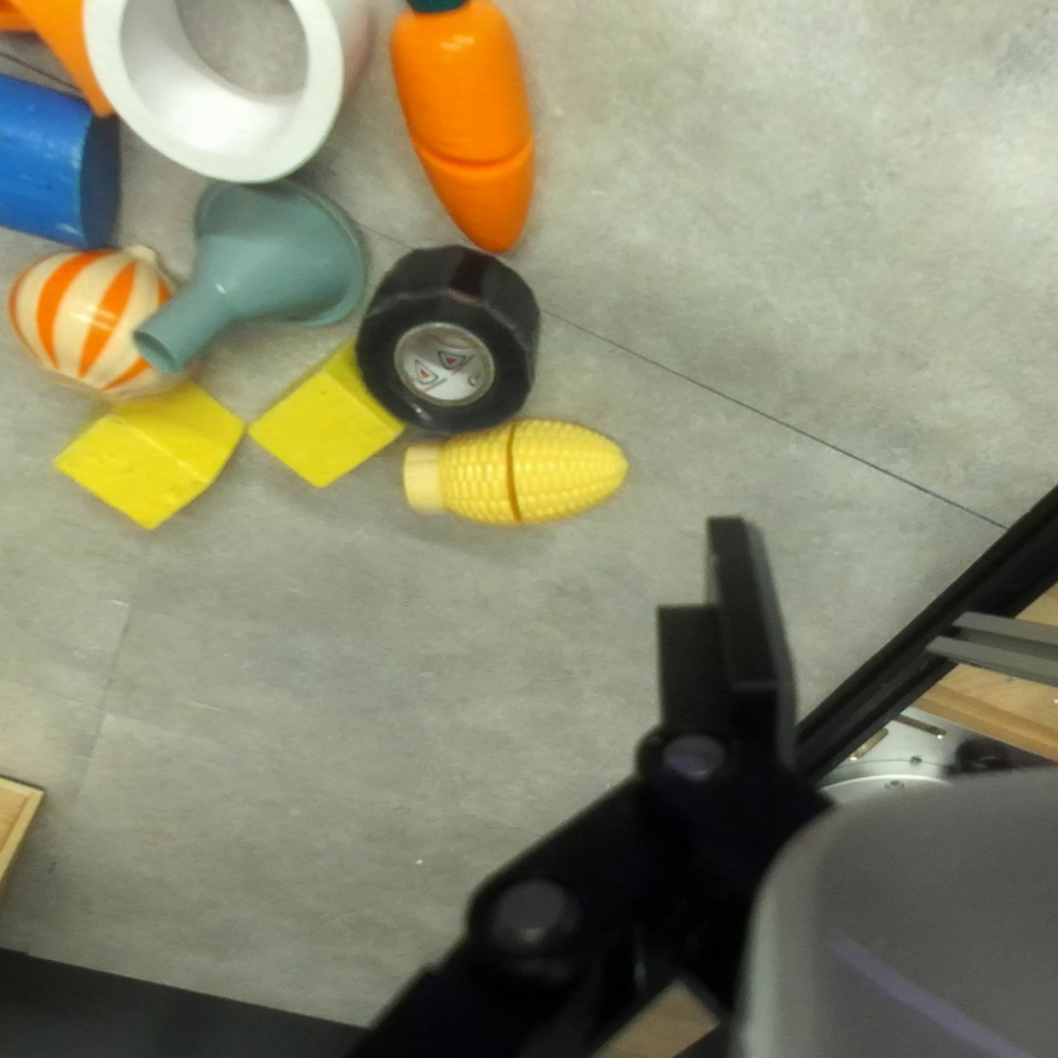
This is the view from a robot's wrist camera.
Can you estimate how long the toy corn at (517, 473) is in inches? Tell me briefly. 3 inches or so.
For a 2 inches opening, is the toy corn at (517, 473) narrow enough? yes
